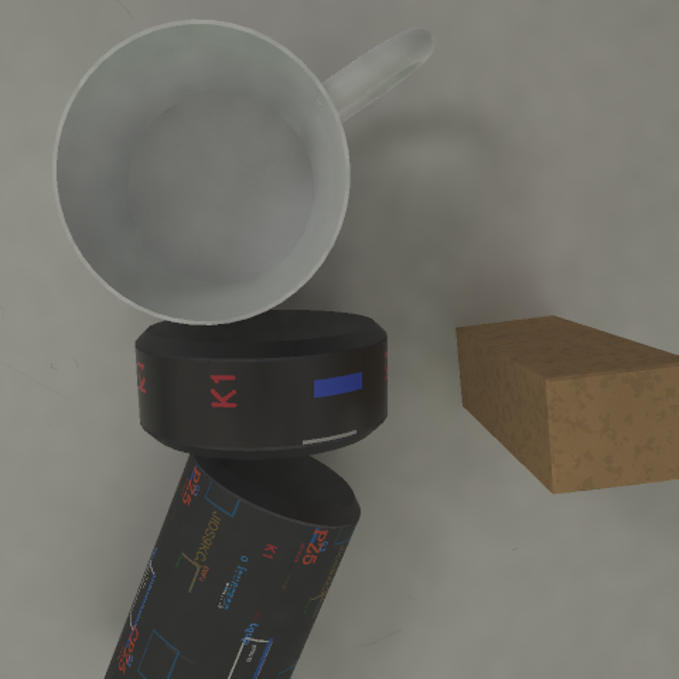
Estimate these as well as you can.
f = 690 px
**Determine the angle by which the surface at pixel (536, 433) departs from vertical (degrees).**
0 degrees.

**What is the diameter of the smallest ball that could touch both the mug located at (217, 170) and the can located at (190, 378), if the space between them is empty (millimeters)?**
4 millimeters.

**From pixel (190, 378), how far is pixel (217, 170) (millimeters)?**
98 millimeters.

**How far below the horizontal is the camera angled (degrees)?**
79 degrees.

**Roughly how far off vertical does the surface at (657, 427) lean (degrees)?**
90 degrees.

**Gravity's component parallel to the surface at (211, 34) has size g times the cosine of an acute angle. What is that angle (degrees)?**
4 degrees.

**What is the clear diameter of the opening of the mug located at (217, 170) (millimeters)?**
83 millimeters.

